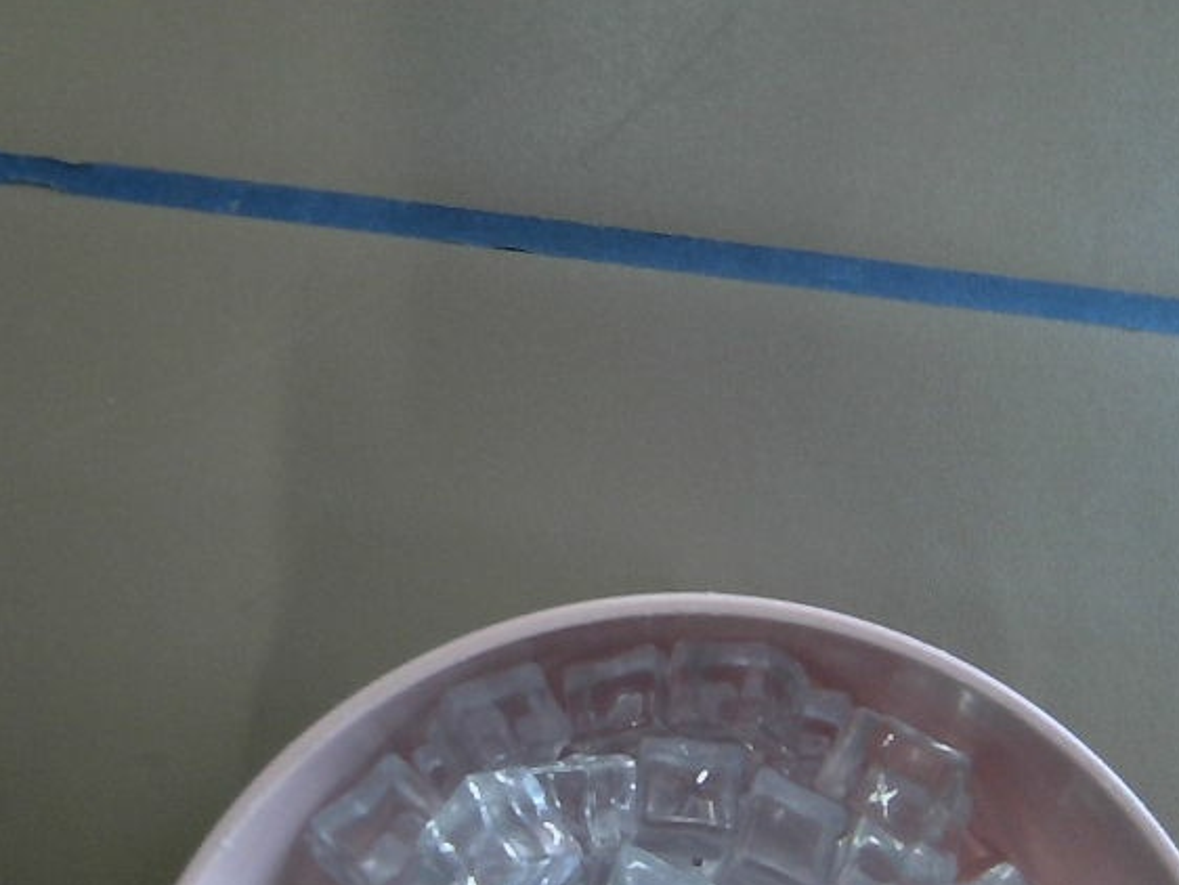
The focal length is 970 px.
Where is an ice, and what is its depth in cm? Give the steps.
Position in the image: (775, 871)
Edge pixels: (738, 829), (831, 863)
Size in the image = √((831 - 738)² + (863 - 829)²) = 99 px
True size ≈ 2.1 cm
Depth = focal length × true size / size in the image = 970 × 2.1 / 99 = 20.6 cm
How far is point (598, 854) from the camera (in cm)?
20.6
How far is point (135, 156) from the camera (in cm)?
26.9
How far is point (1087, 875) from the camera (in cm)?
19.1
